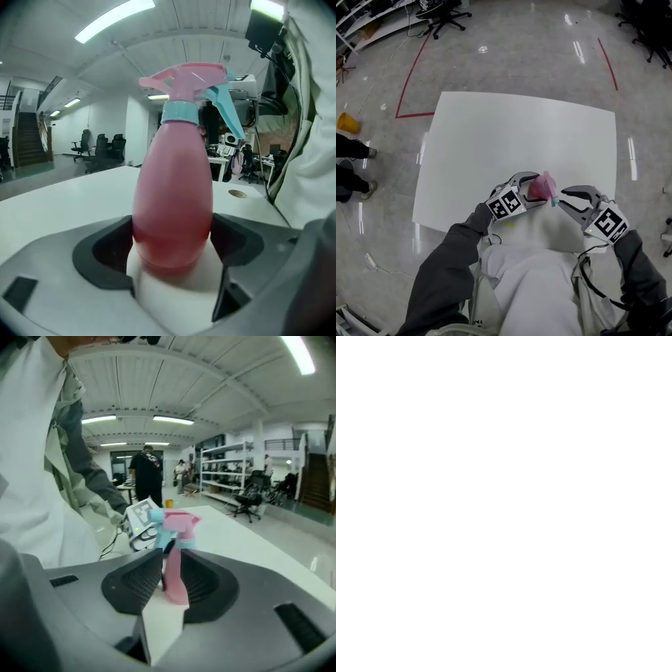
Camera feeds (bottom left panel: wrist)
### Checking: how far is the spot at (172, 479) from my camera right now?
530 centimetres

### Along the viewing direction, how far away is the spot at (113, 455)?
470 centimetres

### quick q: the spot at (136, 486) under 60 centimetres from the cam? (Y/N)
N

### distance the spot at (186, 475) and the spot at (151, 471)
296 centimetres

### In three-dimensional space, how far apart are the spot at (136, 486) and the spot at (233, 440)?
454 centimetres

